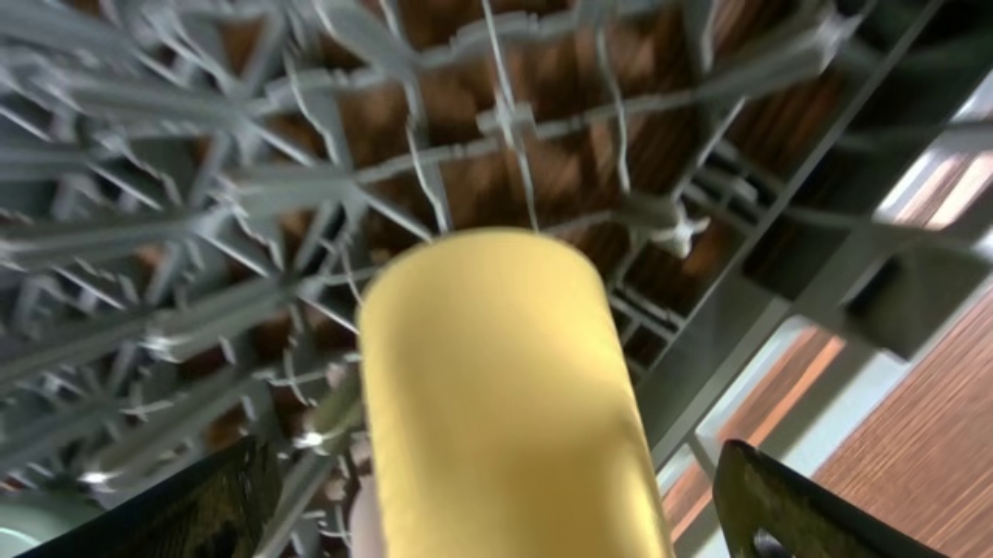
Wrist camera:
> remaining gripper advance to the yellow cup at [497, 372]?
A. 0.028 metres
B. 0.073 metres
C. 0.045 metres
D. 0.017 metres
D
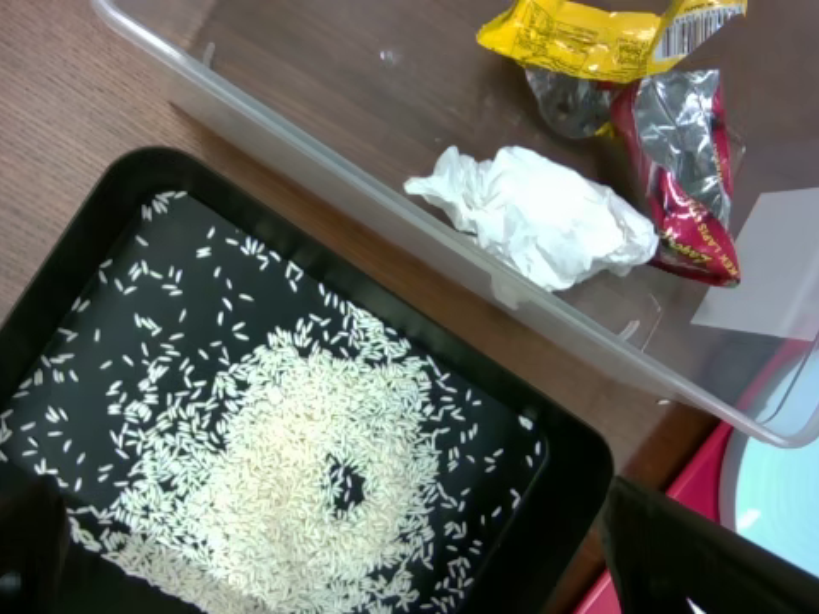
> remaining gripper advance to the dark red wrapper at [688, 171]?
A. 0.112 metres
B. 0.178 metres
B
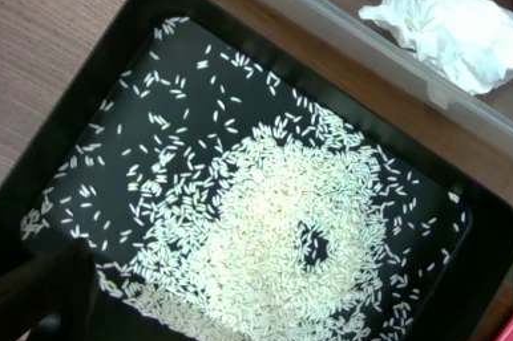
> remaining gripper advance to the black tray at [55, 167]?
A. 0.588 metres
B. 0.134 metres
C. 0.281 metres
B
